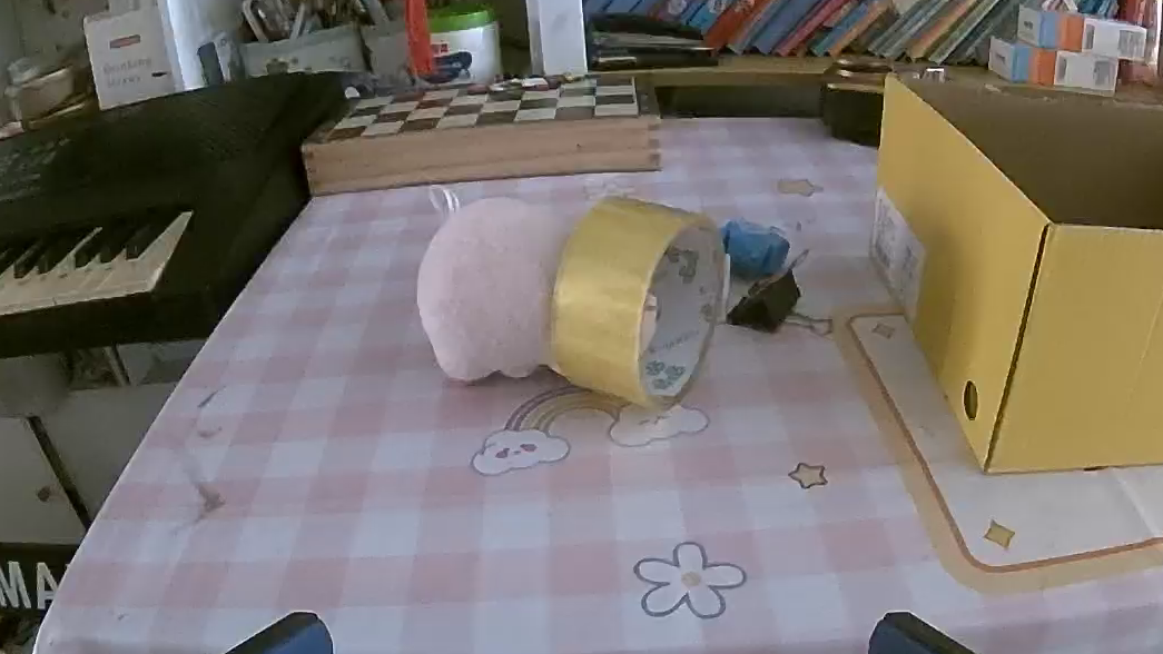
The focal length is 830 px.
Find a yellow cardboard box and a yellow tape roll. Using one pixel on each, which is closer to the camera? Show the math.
Yellow cardboard box: at (1119, 283), depth ≈ 26.8 cm
Yellow tape roll: at (630, 253), depth ≈ 33.4 cm
Depths: 26.8 < 33.4
Closer to the camera: yellow cardboard box
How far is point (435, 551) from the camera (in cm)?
32.2
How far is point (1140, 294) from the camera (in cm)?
27.0
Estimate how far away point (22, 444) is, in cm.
103.5
